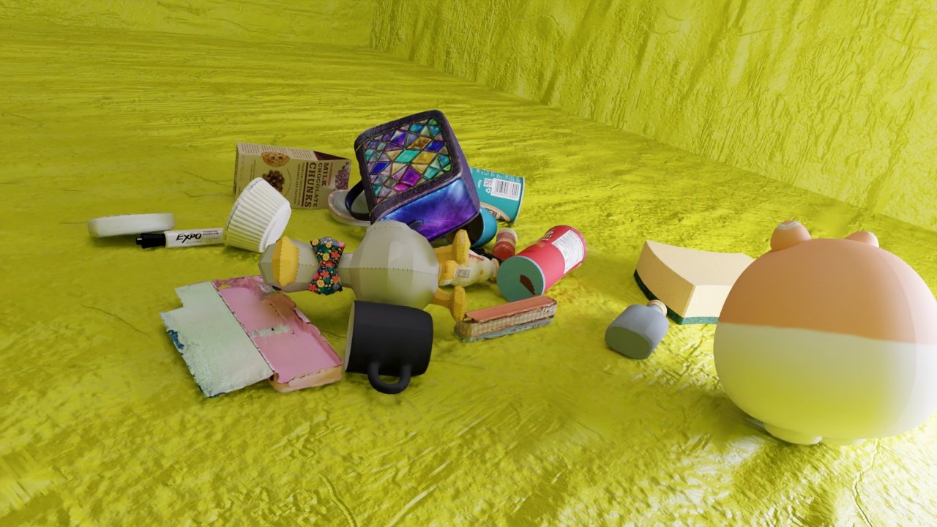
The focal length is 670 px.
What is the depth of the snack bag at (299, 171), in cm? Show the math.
Opposite edges: (234, 171), (349, 183)
True size parallel to the image plane ≈ 21.6 cm
Apparent size = √((349 − 234)² + (183 − 171)²) = 116 px
Distance = focal length × true size / apparent size = 670 × 21.6 / 116 = 124.8 cm
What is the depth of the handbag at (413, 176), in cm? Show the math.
Opposite edges: (345, 200), (479, 200)
True size parallel to the image plane ≈ 23.1 cm
Apparent size = 479 − 345 = 134 px
Distance = focal length × true size / apparent size = 670 × 23.1 / 134 = 115.5 cm
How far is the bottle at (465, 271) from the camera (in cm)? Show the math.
Opposite edges: (441, 268), (498, 269)
True size parallel to the image plane ≈ 9.0 cm
Apparent size = √((498 − 441)² + (269 − 268)²) = 57 px
Distance = focal length × true size / apparent size = 670 × 9.0 / 57 = 105.8 cm
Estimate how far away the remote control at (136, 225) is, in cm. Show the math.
Opposite edges: (88, 228), (174, 221)
True size parallel to the image plane ≈ 12.7 cm
Apparent size = √((174 − 88)² + (228 − 221)²) = 86 px
Distance = focal length × true size / apparent size = 670 × 12.7 / 86 = 98.9 cm
